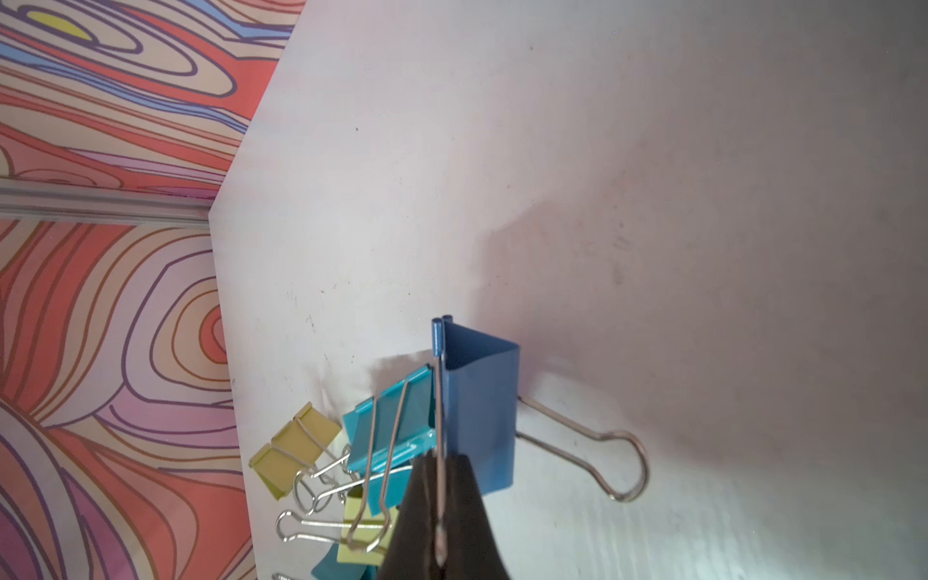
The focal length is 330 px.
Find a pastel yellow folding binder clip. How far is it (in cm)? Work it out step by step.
Location: (301, 442)
Opposite edges: (278, 432), (311, 466)
Span in the image = sqrt((311 - 278)^2 + (466 - 432)^2) = 47 px
Actual span: about 3.3 cm
Depth = focal length * actual span / span in the image = 330 * 3.3 / 47 = 23.2 cm
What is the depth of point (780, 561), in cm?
8.2
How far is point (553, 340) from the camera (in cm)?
12.0
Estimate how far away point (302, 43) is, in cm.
25.2
